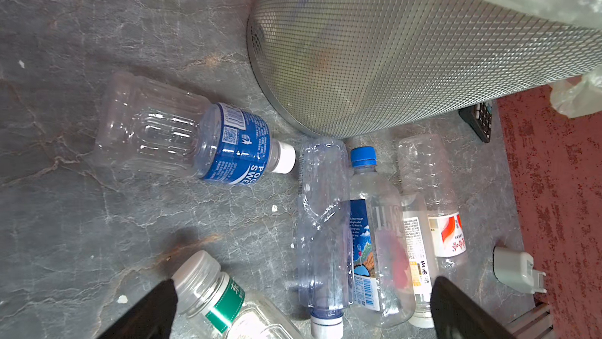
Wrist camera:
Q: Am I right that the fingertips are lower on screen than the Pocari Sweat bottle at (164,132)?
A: Yes.
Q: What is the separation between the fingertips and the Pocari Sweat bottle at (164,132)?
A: Looks like 13.5 cm.
